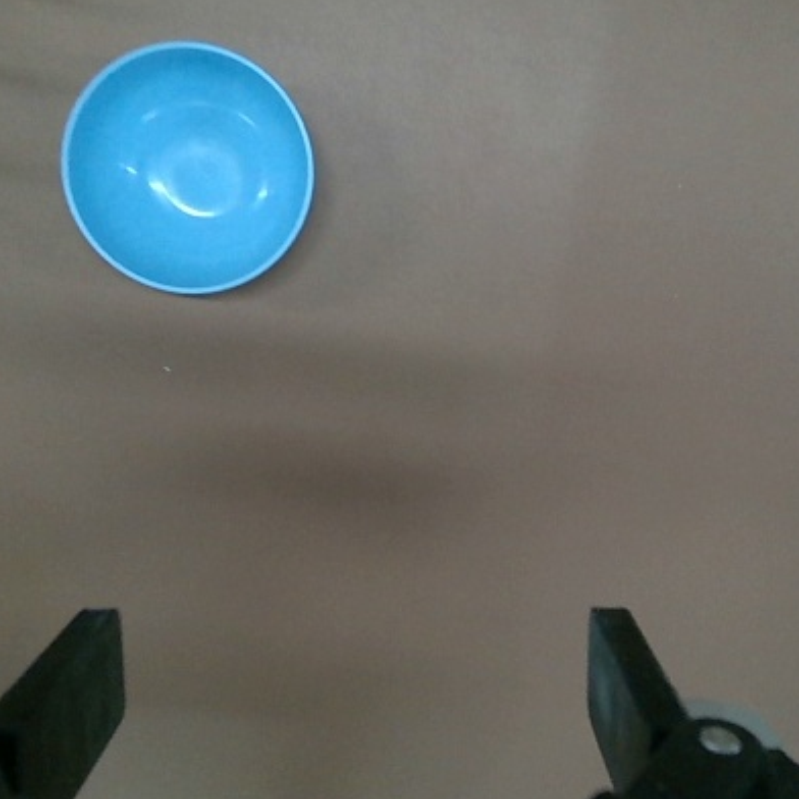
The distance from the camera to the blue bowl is 45.9 centimeters.
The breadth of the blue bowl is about 13.6 centimeters.
